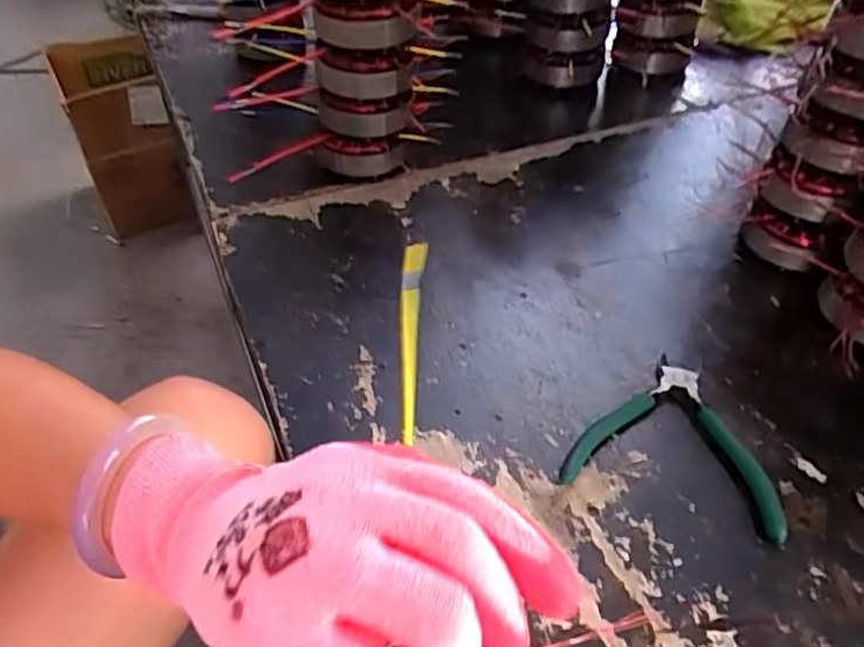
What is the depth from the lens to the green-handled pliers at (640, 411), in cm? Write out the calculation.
Opposite edges: (558, 470), (788, 535)
Physical size across the view ~ 16.2 cm
Apparent size = sqrt((788 - 558)**2 + (535 - 470)**2) = 239 px
Focal length ~ 670 px
Depth = focal length * physical size / apparent size = 670 * 16.2 / 239 = 45.4 cm
